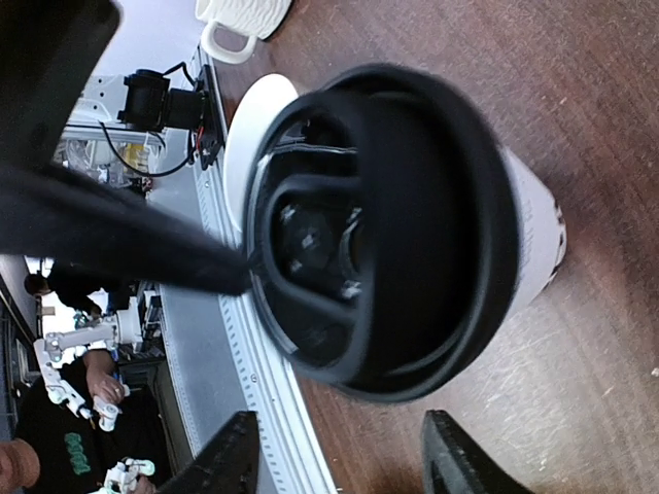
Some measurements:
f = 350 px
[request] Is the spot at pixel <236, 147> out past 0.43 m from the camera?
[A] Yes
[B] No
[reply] [B]
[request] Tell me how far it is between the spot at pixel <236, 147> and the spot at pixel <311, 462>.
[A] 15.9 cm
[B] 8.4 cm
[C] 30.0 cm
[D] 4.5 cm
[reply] [C]
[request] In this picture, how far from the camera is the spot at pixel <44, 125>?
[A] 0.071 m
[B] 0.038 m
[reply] [A]
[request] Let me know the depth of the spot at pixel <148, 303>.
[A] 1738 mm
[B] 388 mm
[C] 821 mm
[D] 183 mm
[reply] [C]
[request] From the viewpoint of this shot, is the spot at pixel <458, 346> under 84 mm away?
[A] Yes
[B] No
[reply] [A]
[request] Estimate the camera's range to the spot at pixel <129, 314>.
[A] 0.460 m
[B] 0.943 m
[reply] [B]
